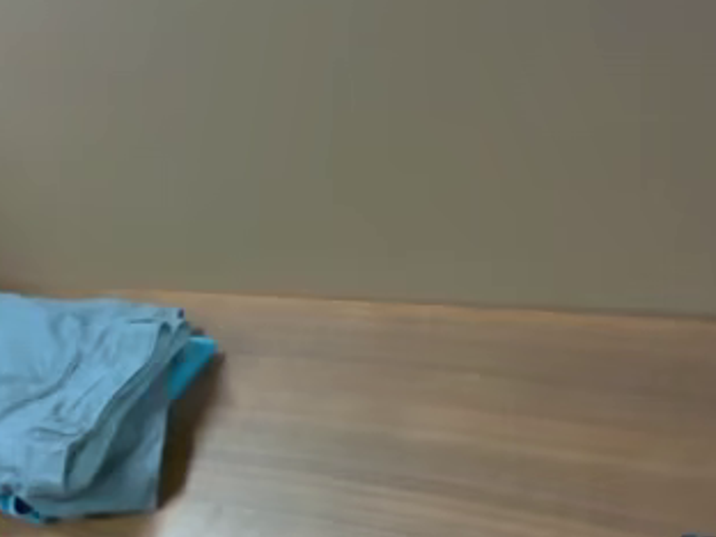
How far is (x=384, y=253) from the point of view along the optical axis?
0.756 metres

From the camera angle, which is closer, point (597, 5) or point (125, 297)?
point (597, 5)

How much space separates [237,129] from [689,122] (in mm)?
397

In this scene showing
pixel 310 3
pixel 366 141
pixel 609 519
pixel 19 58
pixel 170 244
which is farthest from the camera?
pixel 170 244

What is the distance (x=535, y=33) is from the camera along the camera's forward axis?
56.2 cm

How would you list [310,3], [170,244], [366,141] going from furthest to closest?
[170,244]
[366,141]
[310,3]

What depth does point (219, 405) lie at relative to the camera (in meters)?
0.727

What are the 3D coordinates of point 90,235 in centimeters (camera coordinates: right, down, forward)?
(-33.5, -4.1, 91.9)

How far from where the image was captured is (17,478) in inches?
23.44

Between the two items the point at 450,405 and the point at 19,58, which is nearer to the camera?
the point at 450,405

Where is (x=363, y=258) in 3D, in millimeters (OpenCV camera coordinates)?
(5, -10, 768)

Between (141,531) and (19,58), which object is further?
(19,58)

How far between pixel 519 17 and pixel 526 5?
1.0 centimetres

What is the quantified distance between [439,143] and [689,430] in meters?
0.305

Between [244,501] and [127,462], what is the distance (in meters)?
0.109

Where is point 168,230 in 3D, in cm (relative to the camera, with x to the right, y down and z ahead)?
(-21.9, -4.3, 85.6)

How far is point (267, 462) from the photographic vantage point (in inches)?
25.47

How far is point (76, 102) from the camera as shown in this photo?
78.1 cm

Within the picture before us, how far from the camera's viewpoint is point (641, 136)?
583mm

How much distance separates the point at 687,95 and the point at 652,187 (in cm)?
8.1

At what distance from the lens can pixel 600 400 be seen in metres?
0.616

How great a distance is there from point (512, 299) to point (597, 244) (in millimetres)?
107

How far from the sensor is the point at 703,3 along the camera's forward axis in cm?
50.9
